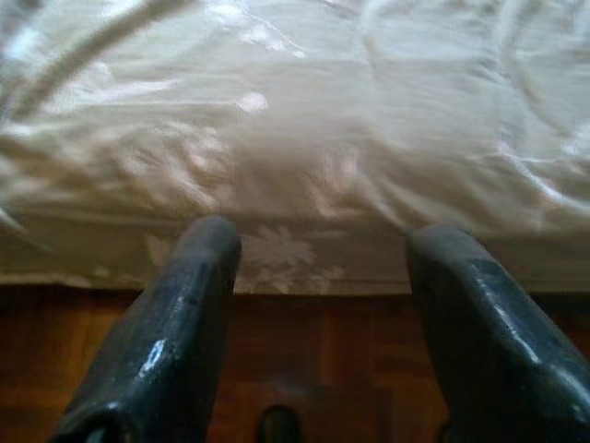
Query: How far away does the spot at pixel 419,52 sit from the point where this was shot?
1. 36.0 cm
2. 72.4 cm
Result: 1
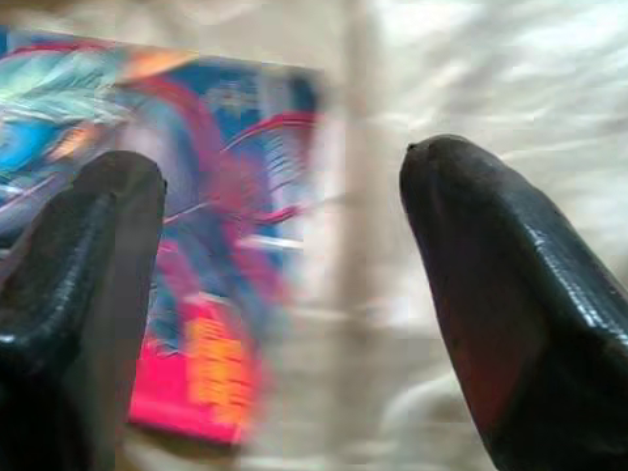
Query: How far away does the spot at pixel 224,416 sit from the point where this was shot?
1. 36.8 cm
2. 4.0 cm
3. 17.5 cm
4. 8.4 cm
Result: 3
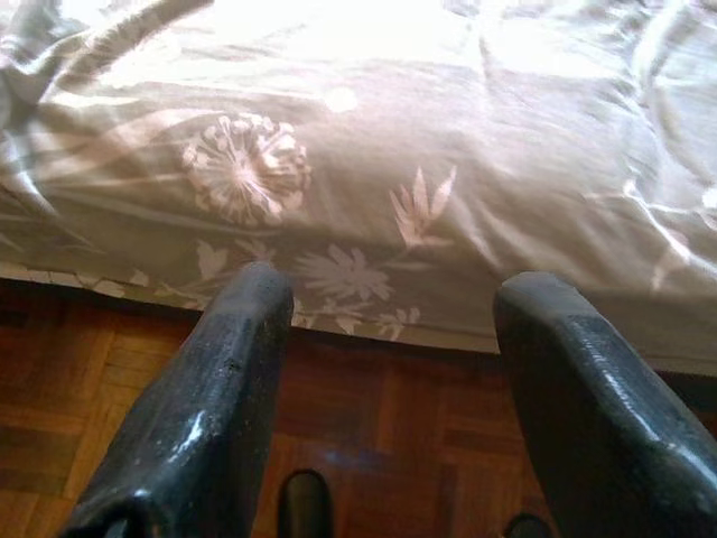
Query: How far away does the spot at pixel 186,197 sit from the point where this was shot?
1. 32.8 cm
2. 3.7 cm
3. 7.6 cm
4. 15.8 cm
Result: 1
